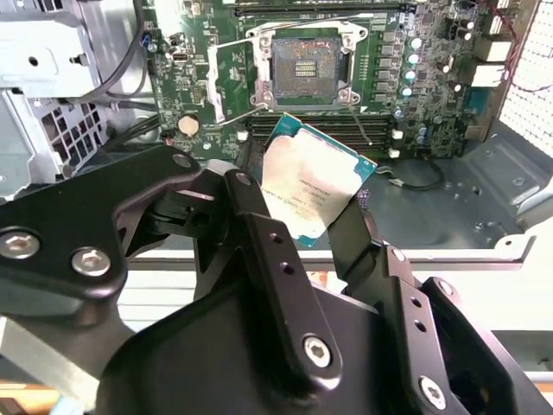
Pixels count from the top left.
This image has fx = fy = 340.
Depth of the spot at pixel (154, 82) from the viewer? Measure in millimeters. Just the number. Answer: 316
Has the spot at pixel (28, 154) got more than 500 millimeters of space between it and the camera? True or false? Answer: false
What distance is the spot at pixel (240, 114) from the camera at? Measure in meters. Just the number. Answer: 0.331
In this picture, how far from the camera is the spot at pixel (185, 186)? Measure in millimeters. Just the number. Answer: 100
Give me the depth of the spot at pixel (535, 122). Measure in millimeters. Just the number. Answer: 246
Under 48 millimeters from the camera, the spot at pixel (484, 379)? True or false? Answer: false
